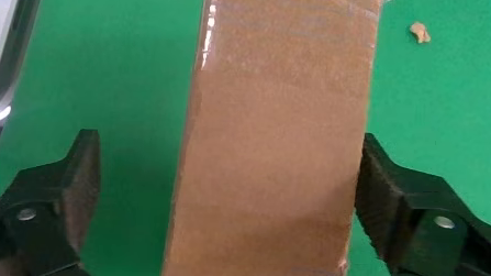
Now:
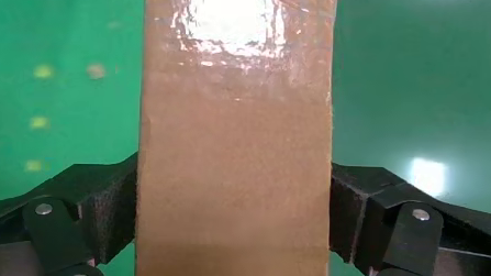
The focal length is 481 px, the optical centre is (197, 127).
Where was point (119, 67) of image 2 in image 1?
[436, 19]
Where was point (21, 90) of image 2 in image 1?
hidden
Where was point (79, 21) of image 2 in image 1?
out of view
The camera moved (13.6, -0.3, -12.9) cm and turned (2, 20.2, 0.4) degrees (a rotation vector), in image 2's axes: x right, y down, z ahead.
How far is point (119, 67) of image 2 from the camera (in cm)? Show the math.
Same point in image 1: (436, 19)
Lens distortion: small
Corrected for the turn = (436, 19) rotated by (-2, -20.2, -0.4) degrees = (248, 45)
Parallax in x = 248 - 119 = 129 px
Pixels from centre = 248 - 197 = 51 px
Depth = (focal length * move right - pixels from centre * move ahead) / parallax = (481 * 13.6 - 51 * (-12.9)) / 129 = (6541.6 - (-657.9)) / 129 = 7199.5 / 129 = 55.8 cm
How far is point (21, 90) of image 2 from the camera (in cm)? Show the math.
Same point in image 1: hidden, so can't triangulate
Depth ~ 52.0 cm
